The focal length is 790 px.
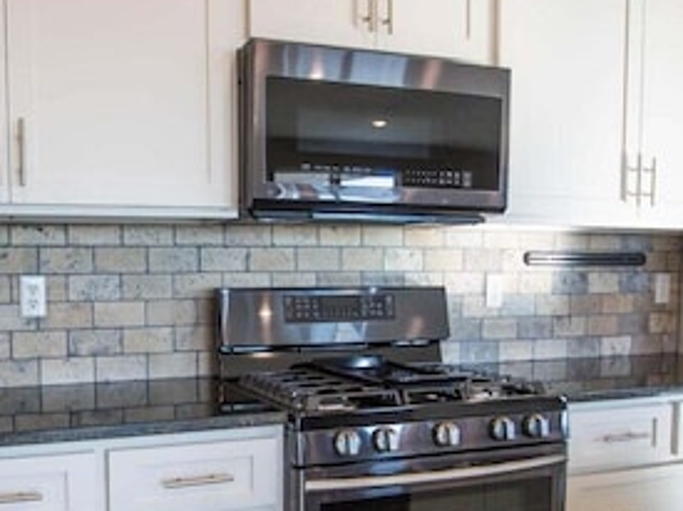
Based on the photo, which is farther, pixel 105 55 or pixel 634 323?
pixel 634 323

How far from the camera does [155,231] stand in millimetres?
2268

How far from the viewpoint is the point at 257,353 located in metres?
2.31

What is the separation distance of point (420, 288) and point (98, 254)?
1044 millimetres

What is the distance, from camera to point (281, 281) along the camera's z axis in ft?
8.04

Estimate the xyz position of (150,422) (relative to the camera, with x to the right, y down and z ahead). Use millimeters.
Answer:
(-423, 370, 1689)

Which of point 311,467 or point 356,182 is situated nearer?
point 311,467

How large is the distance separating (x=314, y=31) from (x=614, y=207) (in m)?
1.16

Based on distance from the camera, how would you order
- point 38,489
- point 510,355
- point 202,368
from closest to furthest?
point 38,489 → point 202,368 → point 510,355

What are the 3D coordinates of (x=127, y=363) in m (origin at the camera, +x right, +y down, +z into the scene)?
(-0.62, 0.31, 2.21)

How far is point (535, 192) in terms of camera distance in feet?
8.35

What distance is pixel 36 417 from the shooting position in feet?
5.63

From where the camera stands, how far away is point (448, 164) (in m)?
2.31

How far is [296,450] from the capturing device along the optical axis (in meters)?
1.79

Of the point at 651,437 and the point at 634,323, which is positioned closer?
the point at 651,437

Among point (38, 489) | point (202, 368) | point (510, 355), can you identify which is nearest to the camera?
point (38, 489)

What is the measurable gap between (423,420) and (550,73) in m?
1.23

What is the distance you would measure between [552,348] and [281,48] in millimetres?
1542

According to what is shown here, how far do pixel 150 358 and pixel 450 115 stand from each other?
110 centimetres

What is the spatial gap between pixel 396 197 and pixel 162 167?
2.09 ft

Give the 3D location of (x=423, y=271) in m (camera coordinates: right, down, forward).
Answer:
(0.26, 0.06, 2.70)

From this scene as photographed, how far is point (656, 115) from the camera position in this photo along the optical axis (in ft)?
9.11

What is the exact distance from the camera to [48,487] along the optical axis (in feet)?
5.24
